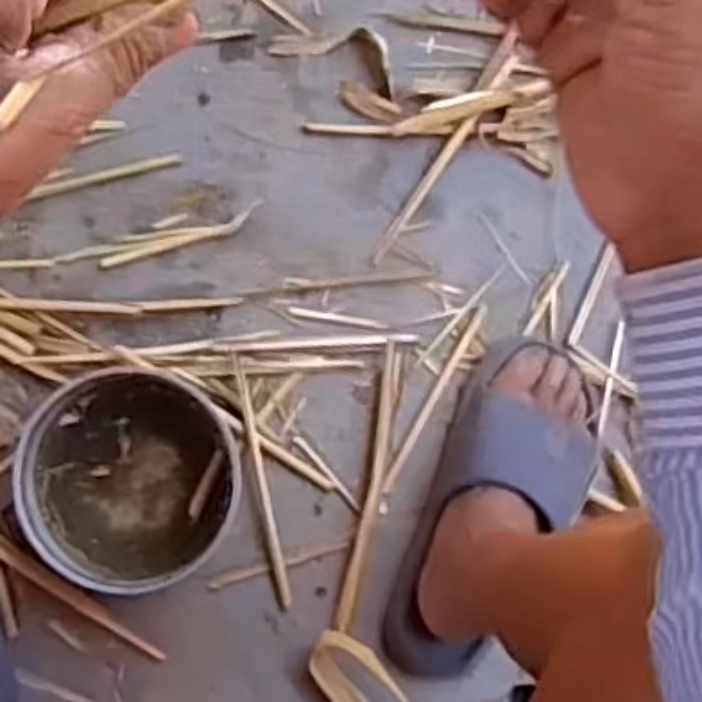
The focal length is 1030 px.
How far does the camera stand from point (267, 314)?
828 millimetres

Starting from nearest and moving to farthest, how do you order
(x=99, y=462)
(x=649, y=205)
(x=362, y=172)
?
(x=649, y=205), (x=99, y=462), (x=362, y=172)

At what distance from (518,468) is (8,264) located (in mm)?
425

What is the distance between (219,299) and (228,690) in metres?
0.31

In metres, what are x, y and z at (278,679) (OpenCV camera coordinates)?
(-0.058, 0.262, 0.806)

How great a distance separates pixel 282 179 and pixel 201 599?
34.0cm

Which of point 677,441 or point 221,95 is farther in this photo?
point 221,95

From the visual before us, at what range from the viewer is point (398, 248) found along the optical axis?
850 millimetres

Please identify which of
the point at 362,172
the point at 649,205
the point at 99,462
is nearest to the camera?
the point at 649,205

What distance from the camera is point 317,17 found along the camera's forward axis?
2.774 ft

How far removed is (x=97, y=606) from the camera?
79.2cm

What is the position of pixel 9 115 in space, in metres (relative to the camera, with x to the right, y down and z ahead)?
(-0.091, -0.063, 0.272)

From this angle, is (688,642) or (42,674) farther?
(42,674)

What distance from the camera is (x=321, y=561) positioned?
0.81 metres

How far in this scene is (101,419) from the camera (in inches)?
30.74

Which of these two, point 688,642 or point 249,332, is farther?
point 249,332

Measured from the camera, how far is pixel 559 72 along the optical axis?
351 mm

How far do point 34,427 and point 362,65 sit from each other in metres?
0.39

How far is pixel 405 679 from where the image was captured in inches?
31.67

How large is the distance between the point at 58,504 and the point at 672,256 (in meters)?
0.58

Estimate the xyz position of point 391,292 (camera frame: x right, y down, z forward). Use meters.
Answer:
(0.031, -0.046, 0.848)

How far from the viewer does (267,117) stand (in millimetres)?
836
